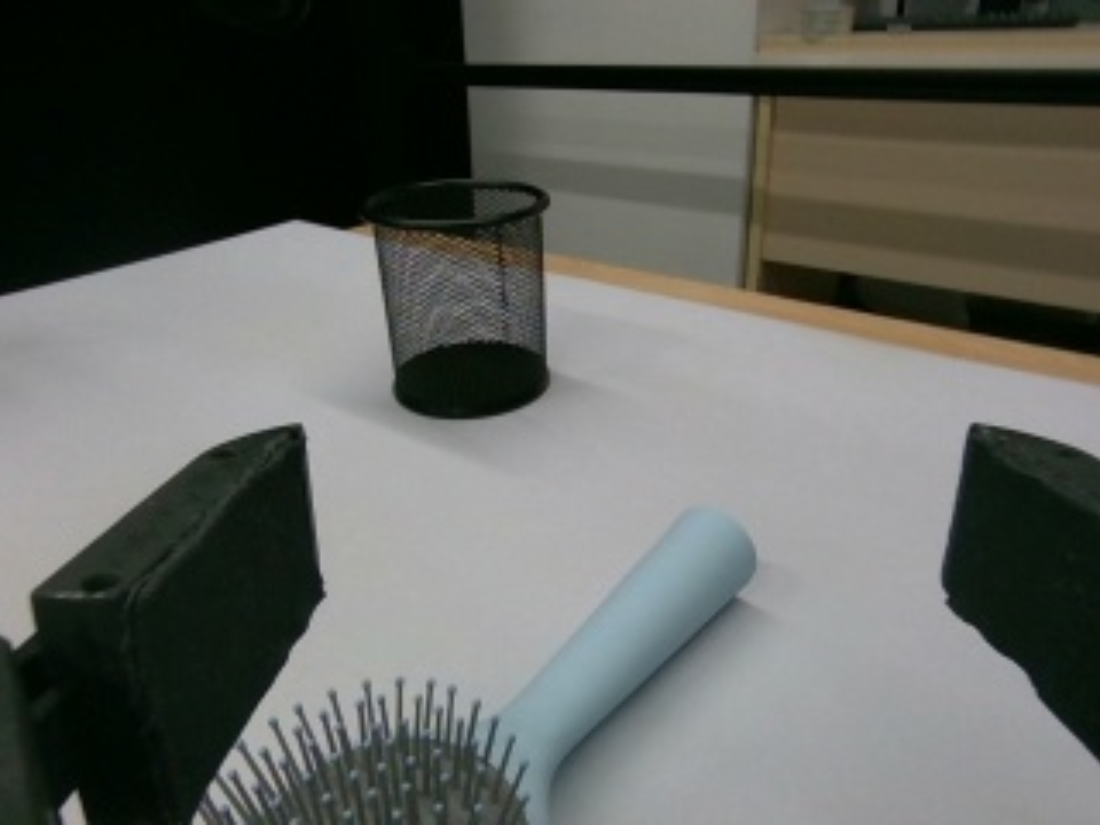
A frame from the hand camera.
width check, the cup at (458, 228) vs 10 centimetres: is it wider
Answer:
no
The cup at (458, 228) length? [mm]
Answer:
roughly 126 millimetres
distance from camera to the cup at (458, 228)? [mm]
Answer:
roughly 323 millimetres
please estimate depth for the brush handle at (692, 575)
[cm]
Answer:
roughly 23.1 centimetres
